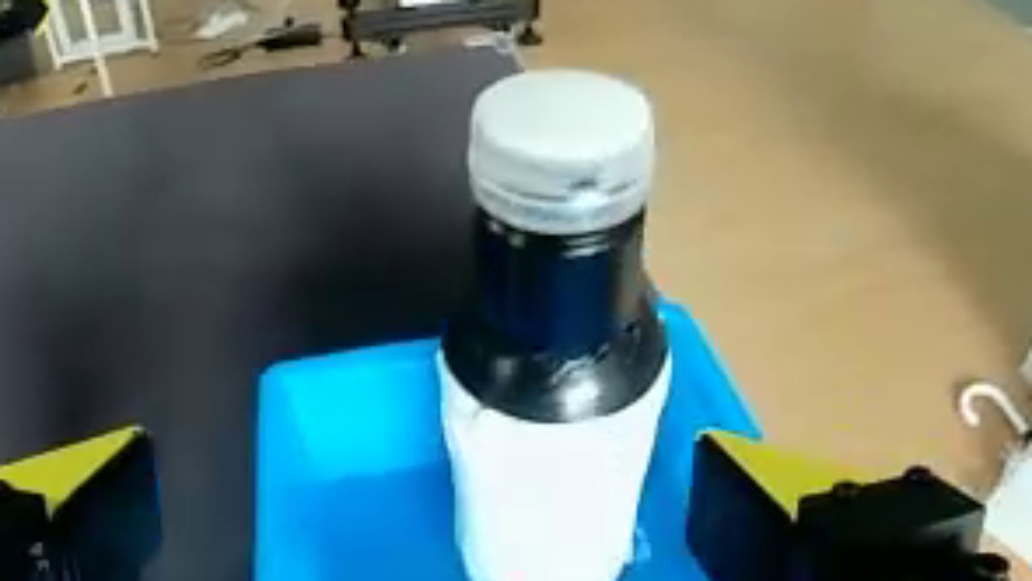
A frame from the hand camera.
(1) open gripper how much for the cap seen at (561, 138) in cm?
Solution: Around 3.8 cm.
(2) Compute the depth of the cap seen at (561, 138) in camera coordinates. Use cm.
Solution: Around 14.8 cm.
